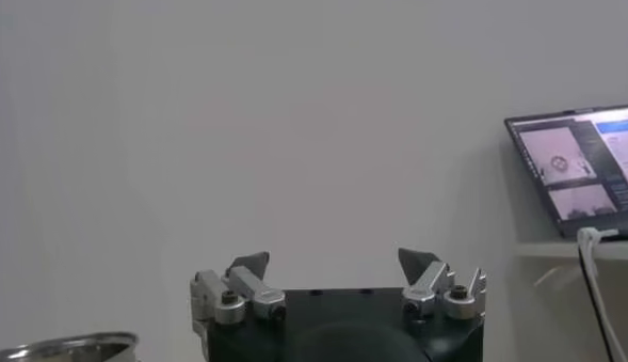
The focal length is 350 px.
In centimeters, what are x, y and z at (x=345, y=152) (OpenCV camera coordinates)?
(6.3, -5.6, 68.5)

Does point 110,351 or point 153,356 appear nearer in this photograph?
point 110,351

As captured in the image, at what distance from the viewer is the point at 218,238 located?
64.9 centimetres

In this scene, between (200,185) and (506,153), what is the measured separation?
61.3cm

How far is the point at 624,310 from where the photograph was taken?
53.1 centimetres

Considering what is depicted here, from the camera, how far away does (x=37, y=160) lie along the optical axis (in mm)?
652

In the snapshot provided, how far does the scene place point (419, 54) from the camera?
0.725 m

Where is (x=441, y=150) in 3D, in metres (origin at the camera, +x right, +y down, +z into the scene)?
(0.258, -0.062, 0.699)

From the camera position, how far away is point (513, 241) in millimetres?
676

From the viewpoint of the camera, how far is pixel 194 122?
2.212ft

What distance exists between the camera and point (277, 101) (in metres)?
0.689

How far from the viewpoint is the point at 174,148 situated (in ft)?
2.184

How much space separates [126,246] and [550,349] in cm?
81.1

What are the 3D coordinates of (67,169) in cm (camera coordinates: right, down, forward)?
(-45.0, -2.1, 65.2)

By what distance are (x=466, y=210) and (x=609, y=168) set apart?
0.284 meters

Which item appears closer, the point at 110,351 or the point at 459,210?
the point at 110,351

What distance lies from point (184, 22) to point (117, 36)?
0.130 metres

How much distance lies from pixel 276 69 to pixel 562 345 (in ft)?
2.507

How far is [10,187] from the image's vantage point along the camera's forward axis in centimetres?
64.2

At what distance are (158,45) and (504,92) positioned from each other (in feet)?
2.337

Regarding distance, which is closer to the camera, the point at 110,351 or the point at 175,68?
the point at 110,351
